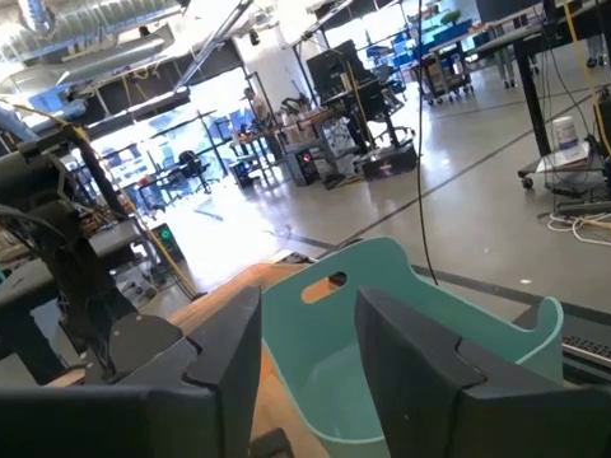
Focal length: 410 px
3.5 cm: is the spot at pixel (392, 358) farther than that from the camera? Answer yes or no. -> Yes
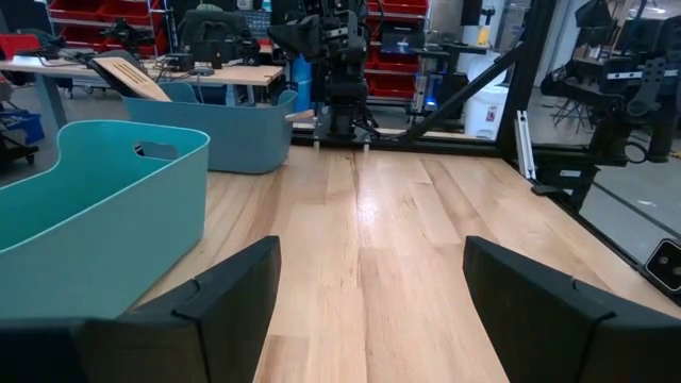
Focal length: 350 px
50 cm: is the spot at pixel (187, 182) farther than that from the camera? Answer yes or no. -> No
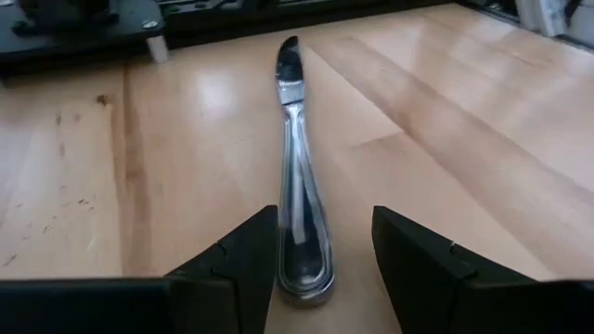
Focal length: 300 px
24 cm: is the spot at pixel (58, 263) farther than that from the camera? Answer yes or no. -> No
